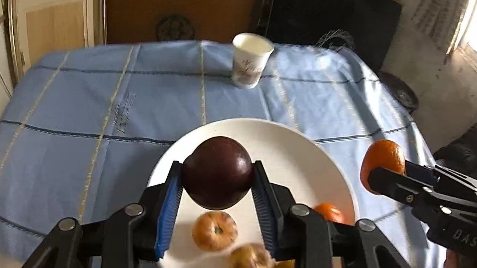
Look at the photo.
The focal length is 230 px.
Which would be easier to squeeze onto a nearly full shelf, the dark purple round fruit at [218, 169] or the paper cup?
The dark purple round fruit.
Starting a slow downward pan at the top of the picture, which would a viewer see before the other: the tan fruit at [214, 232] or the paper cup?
The paper cup.
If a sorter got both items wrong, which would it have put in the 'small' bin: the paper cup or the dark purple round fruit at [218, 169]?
The paper cup.
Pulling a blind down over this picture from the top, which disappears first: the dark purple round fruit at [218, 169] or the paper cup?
The paper cup.
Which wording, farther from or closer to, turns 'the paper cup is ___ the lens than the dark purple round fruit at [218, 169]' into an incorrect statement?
Closer to.
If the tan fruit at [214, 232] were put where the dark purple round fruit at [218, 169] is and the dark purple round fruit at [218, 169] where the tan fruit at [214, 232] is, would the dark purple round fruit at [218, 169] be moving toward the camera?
No.
